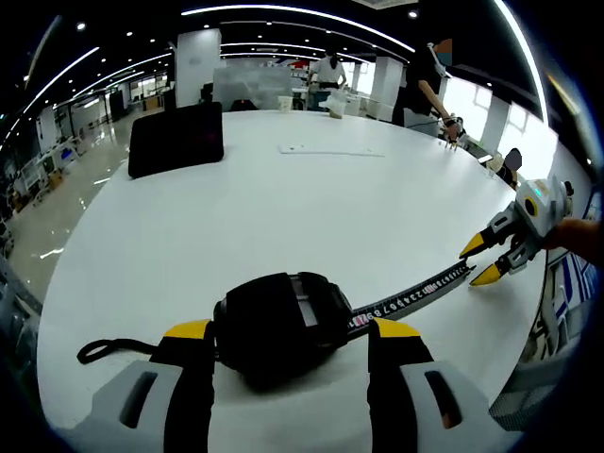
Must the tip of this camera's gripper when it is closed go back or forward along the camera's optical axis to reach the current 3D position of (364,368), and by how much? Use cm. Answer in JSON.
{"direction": "forward", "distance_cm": 2.5}

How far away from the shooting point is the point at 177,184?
1.067 ft

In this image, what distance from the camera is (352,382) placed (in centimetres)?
13.1

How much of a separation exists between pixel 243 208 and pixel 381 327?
24.6 cm

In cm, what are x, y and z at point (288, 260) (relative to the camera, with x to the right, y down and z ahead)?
(-1.0, 3.5, 22.5)

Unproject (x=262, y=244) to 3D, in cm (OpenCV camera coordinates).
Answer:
(-4.2, 1.8, 23.9)

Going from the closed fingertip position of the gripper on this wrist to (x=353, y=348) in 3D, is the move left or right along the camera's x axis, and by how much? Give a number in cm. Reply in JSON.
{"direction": "right", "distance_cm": 4.8}

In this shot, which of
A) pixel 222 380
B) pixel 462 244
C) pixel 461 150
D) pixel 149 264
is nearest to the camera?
pixel 222 380

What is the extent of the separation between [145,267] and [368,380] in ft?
0.890

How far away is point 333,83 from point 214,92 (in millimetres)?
2219

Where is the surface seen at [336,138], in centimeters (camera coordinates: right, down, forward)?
(12.8, -30.1, 59.9)

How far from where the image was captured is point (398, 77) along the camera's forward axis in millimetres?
3961

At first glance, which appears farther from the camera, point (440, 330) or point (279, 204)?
point (279, 204)

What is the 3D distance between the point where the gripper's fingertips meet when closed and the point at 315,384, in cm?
7.4

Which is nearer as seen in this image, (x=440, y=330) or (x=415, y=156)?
(x=440, y=330)

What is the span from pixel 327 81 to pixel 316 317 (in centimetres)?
313.3

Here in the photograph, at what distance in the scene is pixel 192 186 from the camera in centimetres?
32.2

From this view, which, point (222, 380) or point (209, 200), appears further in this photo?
point (209, 200)

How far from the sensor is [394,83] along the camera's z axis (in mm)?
4102

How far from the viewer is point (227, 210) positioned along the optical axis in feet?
0.918

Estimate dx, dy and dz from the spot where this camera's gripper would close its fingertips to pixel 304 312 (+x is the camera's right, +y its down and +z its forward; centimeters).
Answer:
(0.0, -1.8, -2.4)

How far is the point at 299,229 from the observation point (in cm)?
26.3

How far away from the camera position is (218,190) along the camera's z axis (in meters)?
0.316

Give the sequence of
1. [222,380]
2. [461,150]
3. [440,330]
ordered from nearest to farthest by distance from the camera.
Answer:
[222,380] < [440,330] < [461,150]

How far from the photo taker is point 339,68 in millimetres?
2185

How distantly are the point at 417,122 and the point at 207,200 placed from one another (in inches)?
63.16

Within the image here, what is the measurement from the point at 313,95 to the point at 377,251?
3.058m
